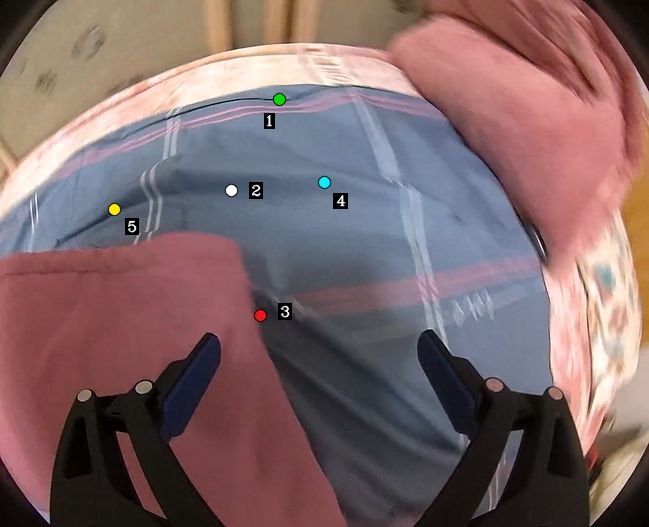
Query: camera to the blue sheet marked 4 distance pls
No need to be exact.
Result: 277 mm.
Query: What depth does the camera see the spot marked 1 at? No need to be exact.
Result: 334 mm.
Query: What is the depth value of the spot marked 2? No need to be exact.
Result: 261 mm.
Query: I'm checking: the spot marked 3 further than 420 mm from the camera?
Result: No.
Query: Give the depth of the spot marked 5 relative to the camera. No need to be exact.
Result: 231 mm.
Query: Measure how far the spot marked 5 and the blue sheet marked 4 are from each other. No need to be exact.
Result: 270 mm.
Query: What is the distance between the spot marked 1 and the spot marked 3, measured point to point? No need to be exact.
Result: 332 mm.
